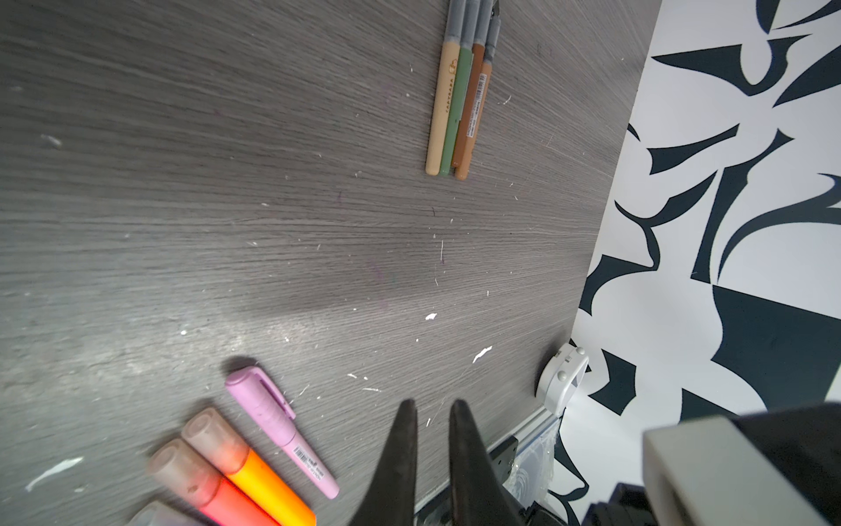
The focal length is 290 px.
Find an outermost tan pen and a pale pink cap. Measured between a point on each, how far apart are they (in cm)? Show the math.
Outermost tan pen: at (448, 64), depth ≈ 19.8 cm
Pale pink cap: at (176, 466), depth ≈ 14.4 cm
Offset across the image ≈ 25.5 cm
Depth offset = 19.8 - 14.4 = 5.4 cm
Straight-line distance = sqrt(offset across the image^2 + depth offset^2) = sqrt(25.5^2 + 5.4^2) = 26.1 cm
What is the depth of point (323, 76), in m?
0.156
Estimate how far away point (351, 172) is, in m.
0.180
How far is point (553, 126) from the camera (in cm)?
32.4
